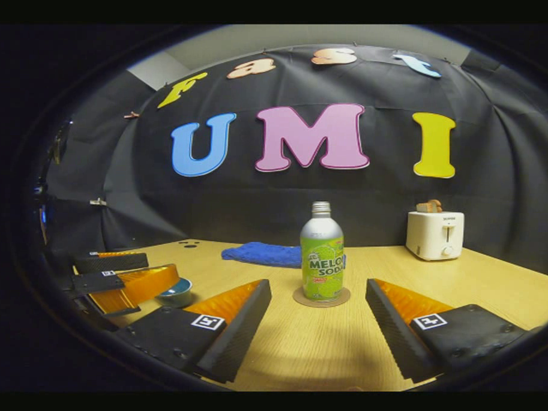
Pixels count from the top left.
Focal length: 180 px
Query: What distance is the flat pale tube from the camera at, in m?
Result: no flat pale tube in view
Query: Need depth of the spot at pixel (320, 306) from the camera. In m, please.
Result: about 0.220 m
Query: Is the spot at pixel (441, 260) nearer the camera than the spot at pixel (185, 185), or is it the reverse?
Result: the spot at pixel (441, 260)
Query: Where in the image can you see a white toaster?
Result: (435, 234)
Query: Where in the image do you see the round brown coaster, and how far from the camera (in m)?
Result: (321, 303), 0.228 m
